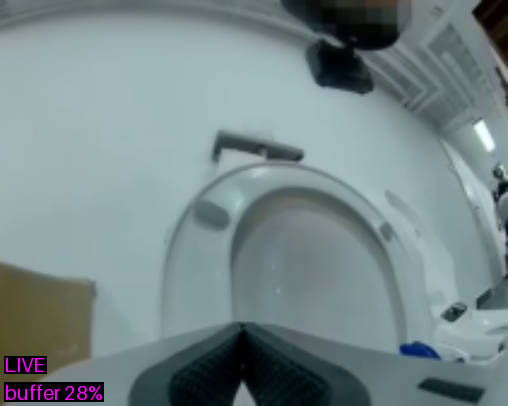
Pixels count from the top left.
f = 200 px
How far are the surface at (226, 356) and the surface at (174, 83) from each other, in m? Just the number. 0.969
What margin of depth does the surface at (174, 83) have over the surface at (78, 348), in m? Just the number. 0.538
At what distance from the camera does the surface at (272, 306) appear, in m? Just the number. 0.188
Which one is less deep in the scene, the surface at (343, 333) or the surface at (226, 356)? surface at (226, 356)
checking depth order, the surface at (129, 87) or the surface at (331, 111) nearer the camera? surface at (129, 87)
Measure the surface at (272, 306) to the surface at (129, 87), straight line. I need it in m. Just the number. 0.922
